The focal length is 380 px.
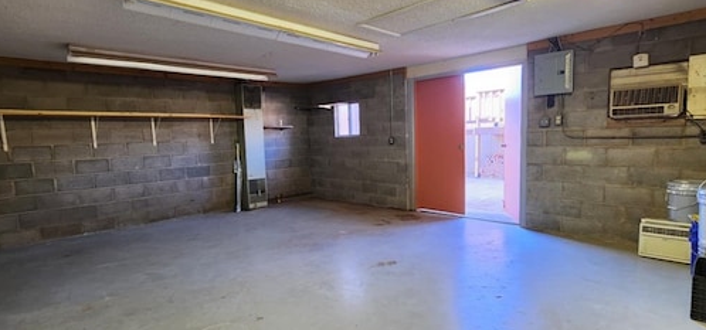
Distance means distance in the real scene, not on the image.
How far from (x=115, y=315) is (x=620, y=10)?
4637 millimetres

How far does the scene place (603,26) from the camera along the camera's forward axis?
378cm

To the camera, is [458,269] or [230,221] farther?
[230,221]

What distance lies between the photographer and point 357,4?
3006mm

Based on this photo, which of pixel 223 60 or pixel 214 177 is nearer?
pixel 223 60

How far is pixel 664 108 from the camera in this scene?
3559 mm

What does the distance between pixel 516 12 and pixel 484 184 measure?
5998 mm

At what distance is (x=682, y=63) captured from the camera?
138 inches

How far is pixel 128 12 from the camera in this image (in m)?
3.05

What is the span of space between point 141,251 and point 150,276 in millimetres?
936

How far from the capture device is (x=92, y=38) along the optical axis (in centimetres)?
378

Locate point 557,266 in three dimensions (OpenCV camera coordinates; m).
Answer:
(1.78, 0.89, 3.31)

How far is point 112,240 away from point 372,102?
162 inches

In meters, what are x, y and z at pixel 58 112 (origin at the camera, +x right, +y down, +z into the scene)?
(-3.52, -0.62, 4.64)

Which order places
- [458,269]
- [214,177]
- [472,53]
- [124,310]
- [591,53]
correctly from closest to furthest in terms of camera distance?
[124,310] → [458,269] → [591,53] → [472,53] → [214,177]

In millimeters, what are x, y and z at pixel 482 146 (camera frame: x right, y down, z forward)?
(3534, -493, 10448)

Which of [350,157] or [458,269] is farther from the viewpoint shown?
[350,157]

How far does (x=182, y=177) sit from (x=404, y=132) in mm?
3479

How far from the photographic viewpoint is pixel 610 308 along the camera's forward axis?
253 centimetres

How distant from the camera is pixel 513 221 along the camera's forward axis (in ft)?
16.3

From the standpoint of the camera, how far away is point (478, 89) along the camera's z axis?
11111 mm

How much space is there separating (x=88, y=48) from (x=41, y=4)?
53.4 inches

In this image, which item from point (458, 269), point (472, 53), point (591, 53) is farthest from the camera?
point (472, 53)
